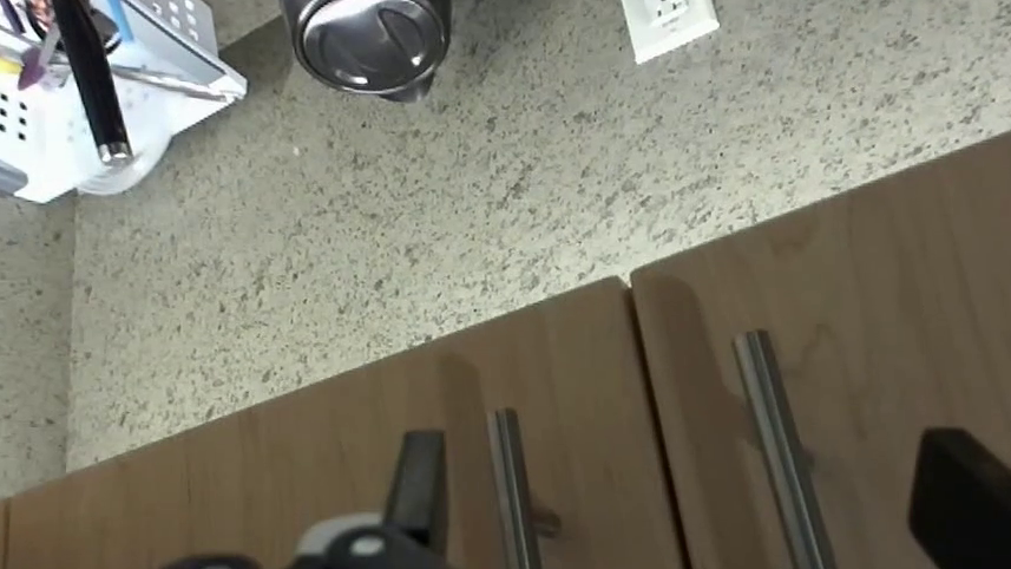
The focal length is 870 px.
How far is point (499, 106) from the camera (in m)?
0.764
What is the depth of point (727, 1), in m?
0.686
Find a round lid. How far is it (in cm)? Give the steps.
Pixel: (374, 33)
Endpoints: (302, 40), (445, 40)
Size in the image = 445 − 302 = 143 px
Real size ≈ 10.9 cm
Depth = focal length × real size ÷ size in the image = 870 × 10.9 ÷ 143 = 66.3 cm
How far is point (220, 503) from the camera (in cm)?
39.8
